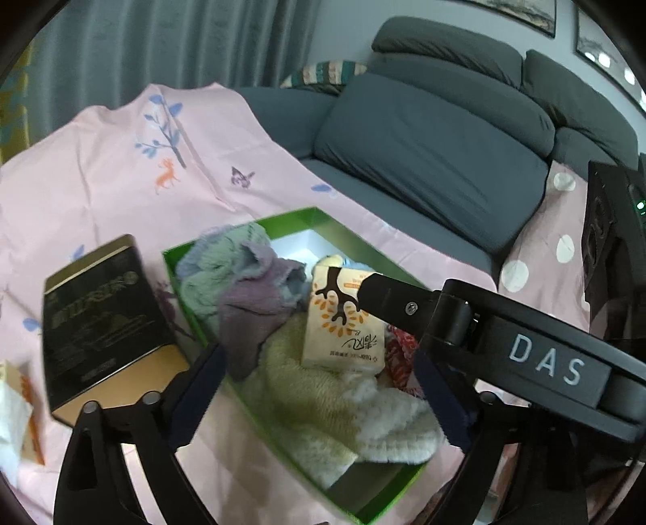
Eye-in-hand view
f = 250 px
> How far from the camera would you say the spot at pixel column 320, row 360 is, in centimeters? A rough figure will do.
14 cm
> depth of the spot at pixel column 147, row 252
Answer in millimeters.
305 mm
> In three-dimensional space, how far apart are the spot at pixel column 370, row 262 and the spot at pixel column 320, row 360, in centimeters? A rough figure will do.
17 cm
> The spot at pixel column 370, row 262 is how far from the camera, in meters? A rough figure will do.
0.29 m
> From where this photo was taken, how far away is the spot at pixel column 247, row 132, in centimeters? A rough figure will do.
51 cm
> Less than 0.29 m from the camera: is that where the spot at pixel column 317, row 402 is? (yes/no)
Yes
